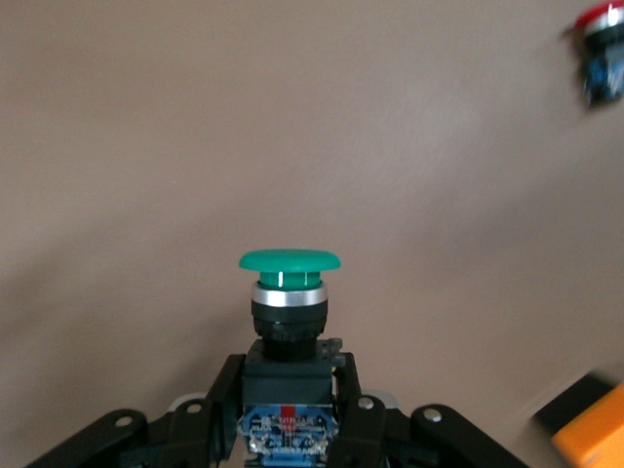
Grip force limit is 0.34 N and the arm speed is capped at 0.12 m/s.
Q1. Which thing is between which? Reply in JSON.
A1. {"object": "green-capped button", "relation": "between", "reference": "black gripper jaws"}

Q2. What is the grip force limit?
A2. The grip force limit is 0.34 N.

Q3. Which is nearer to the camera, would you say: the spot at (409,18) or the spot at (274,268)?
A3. the spot at (274,268)

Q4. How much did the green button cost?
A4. The photo can't show what the green button cost.

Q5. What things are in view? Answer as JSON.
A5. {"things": ["green-capped push button", "red-capped push button", "black gripper jaws", "orange and black object", "plain pale brownish surface"]}

